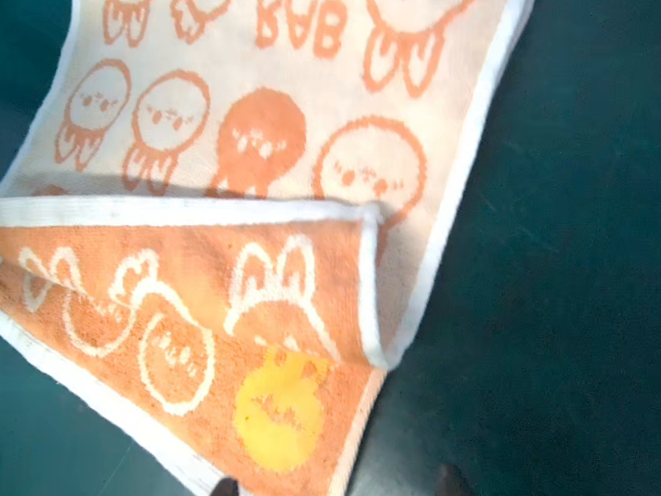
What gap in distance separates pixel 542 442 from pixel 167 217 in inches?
6.32

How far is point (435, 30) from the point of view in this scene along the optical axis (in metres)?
0.165

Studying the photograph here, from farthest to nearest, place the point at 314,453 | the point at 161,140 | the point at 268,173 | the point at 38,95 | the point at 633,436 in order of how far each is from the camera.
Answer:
the point at 38,95 → the point at 161,140 → the point at 268,173 → the point at 314,453 → the point at 633,436

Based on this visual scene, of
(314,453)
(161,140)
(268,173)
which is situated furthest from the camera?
(161,140)

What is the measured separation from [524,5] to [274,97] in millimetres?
104

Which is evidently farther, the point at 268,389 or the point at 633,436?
the point at 268,389

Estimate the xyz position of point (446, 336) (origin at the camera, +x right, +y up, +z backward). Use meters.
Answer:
(0.043, -0.031, -0.154)

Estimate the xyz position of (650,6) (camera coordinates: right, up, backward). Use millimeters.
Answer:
(113, 80, -152)

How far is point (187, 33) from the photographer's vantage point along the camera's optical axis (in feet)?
0.699

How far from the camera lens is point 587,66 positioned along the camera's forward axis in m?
0.155

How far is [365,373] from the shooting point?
0.157 meters

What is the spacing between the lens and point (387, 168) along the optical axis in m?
0.165

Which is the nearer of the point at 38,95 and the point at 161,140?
the point at 161,140

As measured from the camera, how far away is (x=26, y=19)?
291 mm

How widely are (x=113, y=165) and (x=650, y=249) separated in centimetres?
23.7

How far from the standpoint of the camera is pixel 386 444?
0.154 meters

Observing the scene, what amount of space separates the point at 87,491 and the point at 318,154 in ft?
0.629

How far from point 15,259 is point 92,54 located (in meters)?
0.121

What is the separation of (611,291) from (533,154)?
5.2 cm

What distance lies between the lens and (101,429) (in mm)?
202

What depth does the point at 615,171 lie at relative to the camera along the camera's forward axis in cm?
14.6

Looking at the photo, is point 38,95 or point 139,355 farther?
point 38,95

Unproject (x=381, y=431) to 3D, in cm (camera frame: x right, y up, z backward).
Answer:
(1.9, -6.5, -15.5)
